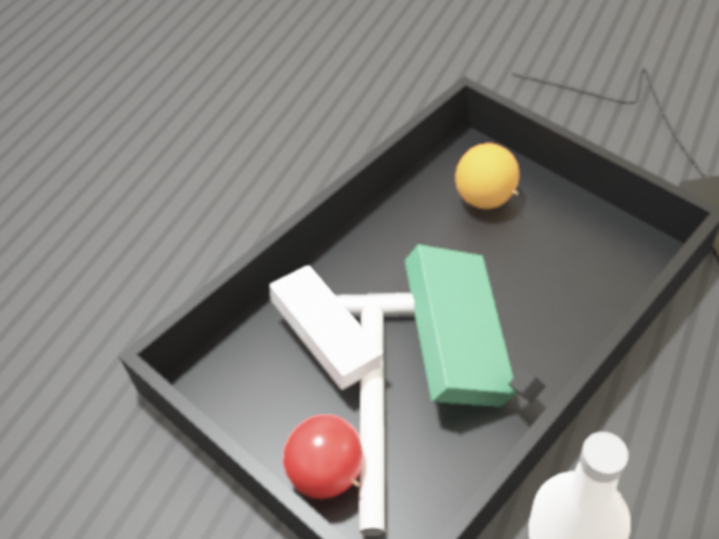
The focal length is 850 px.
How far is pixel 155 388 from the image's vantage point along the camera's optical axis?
0.894 meters

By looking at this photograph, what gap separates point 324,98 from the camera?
4.184ft

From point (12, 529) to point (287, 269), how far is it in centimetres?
41.6

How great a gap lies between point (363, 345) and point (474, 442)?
0.159 metres

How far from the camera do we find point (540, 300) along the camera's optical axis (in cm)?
101.8

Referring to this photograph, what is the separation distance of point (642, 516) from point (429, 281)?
331 mm

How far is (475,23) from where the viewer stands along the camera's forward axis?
1368 millimetres

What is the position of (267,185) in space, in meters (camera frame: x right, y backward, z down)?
(-0.126, -1.169, -0.116)

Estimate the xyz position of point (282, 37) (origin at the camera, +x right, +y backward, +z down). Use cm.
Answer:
(-12.4, -137.3, -37.7)

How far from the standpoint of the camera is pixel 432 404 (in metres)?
0.941

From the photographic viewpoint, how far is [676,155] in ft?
3.800

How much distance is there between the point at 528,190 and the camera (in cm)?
113.1

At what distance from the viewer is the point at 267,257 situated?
101.6 centimetres

